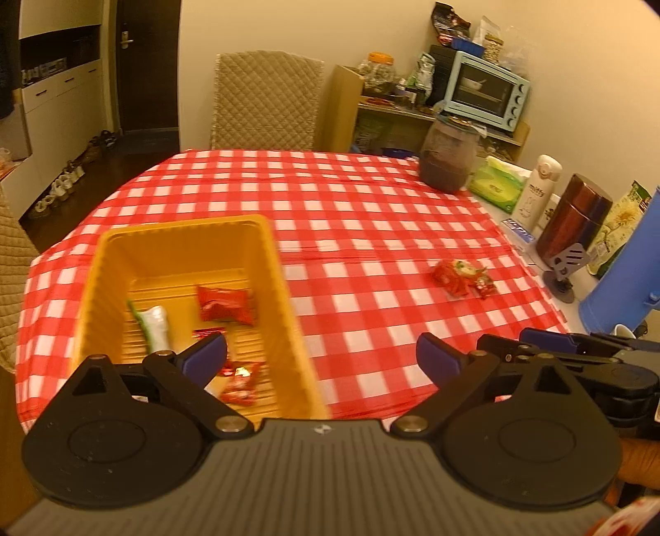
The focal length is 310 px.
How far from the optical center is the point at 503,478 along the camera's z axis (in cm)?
3.8

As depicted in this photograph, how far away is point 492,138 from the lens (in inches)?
49.93

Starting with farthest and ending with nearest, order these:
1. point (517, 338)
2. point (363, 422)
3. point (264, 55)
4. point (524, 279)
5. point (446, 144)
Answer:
point (264, 55), point (446, 144), point (524, 279), point (517, 338), point (363, 422)

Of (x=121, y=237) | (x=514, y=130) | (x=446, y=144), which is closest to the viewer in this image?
(x=121, y=237)

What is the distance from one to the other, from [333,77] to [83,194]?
1927 mm

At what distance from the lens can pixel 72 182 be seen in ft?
5.818

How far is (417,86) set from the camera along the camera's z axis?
1233mm

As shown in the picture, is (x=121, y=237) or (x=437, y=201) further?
(x=437, y=201)

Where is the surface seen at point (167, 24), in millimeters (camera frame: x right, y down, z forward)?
(-1461, -2240, 1979)

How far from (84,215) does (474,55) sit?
7.841ft

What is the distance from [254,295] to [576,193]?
2.041 feet

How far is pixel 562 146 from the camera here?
0.980 m

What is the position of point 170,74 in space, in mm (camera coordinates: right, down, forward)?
(-1466, -1810, 2331)

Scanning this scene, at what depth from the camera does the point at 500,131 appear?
1.259 m

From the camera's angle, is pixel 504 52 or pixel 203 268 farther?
pixel 504 52

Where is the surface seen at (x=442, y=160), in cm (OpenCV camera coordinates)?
(27.3, -22.6, 63.0)

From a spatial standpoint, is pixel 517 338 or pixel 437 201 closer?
pixel 517 338

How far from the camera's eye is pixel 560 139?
98.3cm

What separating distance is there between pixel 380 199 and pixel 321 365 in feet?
1.249

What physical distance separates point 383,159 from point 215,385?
674mm

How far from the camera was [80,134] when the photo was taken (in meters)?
1.918

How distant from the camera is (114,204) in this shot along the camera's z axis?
0.466 metres

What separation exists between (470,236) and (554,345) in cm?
40.4
